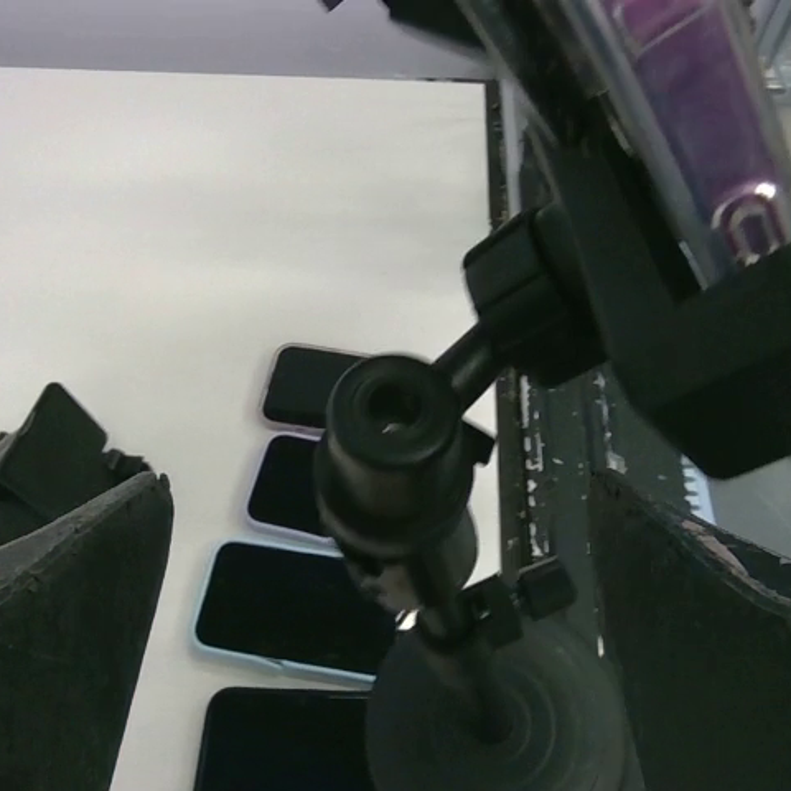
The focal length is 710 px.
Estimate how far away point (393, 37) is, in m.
0.800
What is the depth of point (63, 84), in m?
0.766
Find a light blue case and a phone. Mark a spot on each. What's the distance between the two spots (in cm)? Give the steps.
Light blue case: pixel (294, 668), depth ≈ 42.8 cm
Phone: pixel (289, 618), depth ≈ 44.3 cm
Difference in the image plane ≈ 2.6 cm
Depth difference = 44.3 - 42.8 = 1.5 cm
Total distance = √(difference in the image plane² + depth difference²) = √(2.6² + 1.5²) = 3.0 cm
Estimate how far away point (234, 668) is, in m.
0.434
